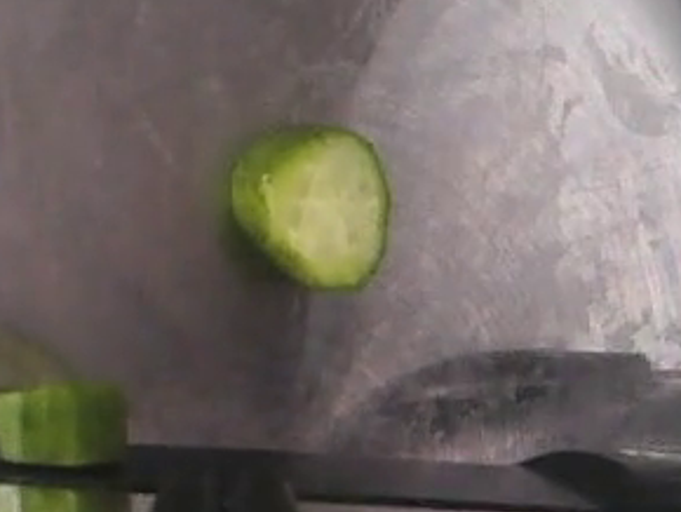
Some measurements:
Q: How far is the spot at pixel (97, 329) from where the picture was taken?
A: 15 centimetres
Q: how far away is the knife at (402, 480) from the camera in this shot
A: 18 centimetres
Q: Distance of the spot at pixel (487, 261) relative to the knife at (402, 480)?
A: 4 centimetres
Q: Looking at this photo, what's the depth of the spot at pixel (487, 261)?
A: 19 centimetres
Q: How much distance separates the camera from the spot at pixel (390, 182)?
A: 18 centimetres
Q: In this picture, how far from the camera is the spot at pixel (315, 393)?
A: 17 centimetres
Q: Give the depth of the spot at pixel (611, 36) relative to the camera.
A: 20 centimetres
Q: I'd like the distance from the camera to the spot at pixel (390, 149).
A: 18 centimetres
